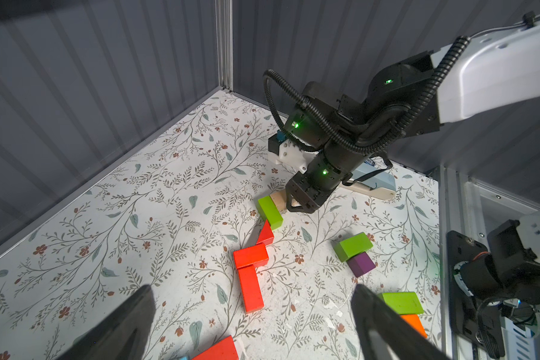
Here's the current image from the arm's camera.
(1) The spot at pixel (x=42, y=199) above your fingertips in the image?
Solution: yes
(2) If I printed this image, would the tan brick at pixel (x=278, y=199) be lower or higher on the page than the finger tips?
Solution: higher
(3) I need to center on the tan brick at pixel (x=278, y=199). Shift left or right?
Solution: right
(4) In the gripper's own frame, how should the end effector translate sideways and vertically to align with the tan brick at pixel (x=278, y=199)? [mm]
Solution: 57 right; 141 down
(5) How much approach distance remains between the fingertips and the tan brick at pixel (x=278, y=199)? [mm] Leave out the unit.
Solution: 303
